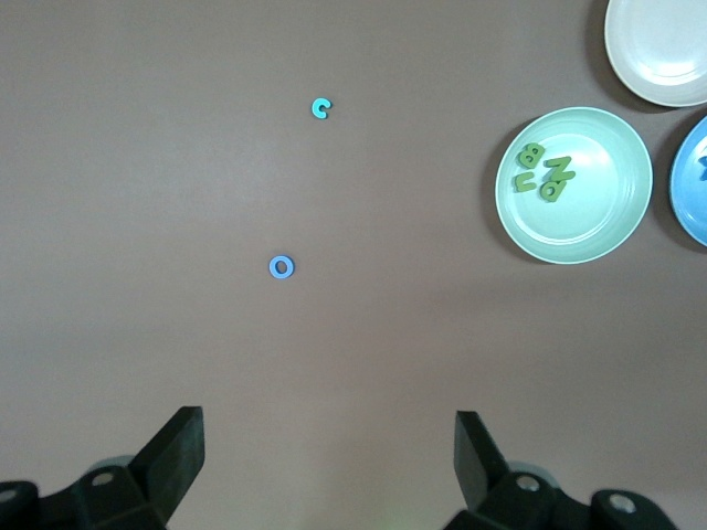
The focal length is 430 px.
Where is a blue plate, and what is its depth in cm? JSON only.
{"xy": [688, 177], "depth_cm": 55.1}
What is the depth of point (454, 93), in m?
0.550
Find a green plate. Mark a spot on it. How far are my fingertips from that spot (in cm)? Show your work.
Where the fingertips would meet: pixel (330, 431), depth ≈ 16.4 cm
Green plate: pixel (576, 173), depth ≈ 55.7 cm
Ahead = object depth - fingertip depth = 55.7 - 16.4 = 39.3 cm
Right of the fingertips ≈ 29.7 cm
Down from the fingertips ≈ -18.8 cm
Total distance = sqrt(ahead^2 + right^2 + down^2) = sqrt(39.3^2 + 29.7^2 + (-18.8)^2) = 52.7 cm
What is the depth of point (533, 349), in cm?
60.9
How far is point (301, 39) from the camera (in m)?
0.544
